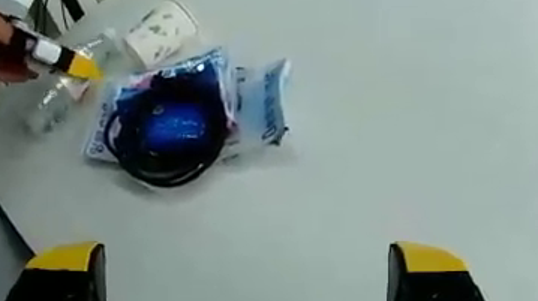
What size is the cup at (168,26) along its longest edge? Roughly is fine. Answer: 84 millimeters.
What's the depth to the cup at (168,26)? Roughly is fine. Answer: 362 millimeters.
